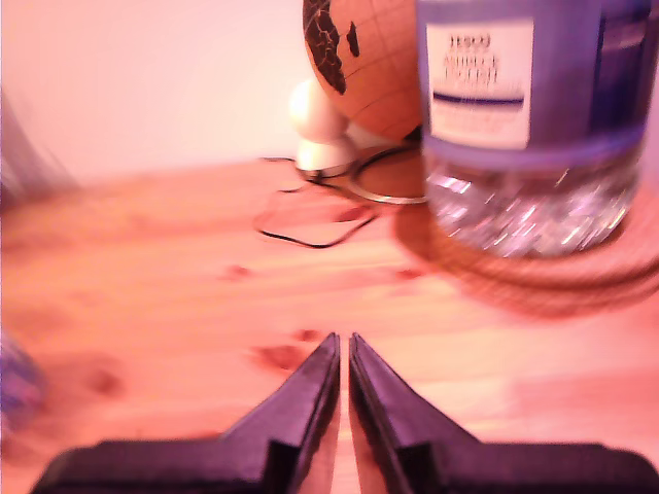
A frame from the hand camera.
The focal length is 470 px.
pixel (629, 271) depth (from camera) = 33.5cm
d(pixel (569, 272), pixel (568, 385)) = 8.9cm
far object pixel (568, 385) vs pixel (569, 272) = pixel (569, 272)
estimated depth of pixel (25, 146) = 80.9cm
